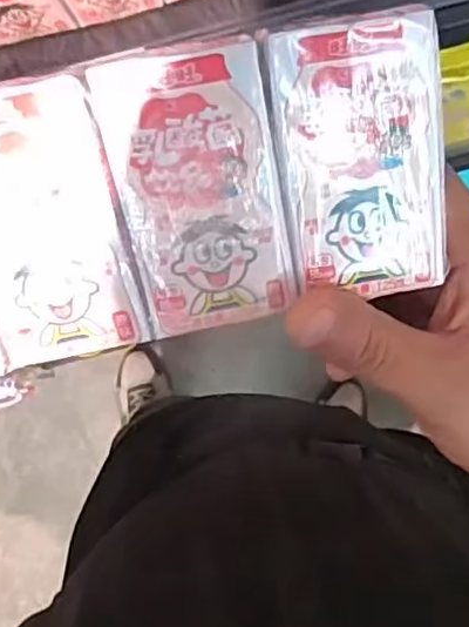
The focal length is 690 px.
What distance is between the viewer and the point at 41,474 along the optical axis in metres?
1.445

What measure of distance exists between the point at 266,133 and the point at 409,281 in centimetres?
6.8

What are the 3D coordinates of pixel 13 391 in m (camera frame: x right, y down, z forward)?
(-0.347, 0.122, 1.122)

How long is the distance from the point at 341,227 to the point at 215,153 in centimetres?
4.6

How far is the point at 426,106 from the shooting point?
201 millimetres

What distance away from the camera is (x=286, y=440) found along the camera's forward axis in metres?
0.417

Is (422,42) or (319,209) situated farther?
(319,209)

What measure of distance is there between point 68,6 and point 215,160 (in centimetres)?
22.3

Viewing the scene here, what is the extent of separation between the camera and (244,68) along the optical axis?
0.196 meters

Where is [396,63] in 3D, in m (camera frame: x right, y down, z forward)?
(0.047, -0.072, 0.196)

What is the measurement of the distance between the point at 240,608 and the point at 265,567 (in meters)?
0.022

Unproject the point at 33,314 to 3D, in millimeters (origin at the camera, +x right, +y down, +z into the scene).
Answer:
(-64, 0, 226)

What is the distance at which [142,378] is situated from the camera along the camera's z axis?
1.378 meters

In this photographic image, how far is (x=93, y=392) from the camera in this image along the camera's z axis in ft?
4.685

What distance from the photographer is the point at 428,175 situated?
21.1cm

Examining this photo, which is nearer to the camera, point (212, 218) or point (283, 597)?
point (212, 218)

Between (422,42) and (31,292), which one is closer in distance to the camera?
(422,42)

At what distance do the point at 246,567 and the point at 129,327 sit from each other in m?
0.121

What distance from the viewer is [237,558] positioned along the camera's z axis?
29.0 cm

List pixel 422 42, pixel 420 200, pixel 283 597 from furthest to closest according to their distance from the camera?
pixel 283 597, pixel 420 200, pixel 422 42

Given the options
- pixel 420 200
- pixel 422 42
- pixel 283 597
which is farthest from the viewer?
pixel 283 597

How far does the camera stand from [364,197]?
0.214m

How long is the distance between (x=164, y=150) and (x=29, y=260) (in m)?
0.055
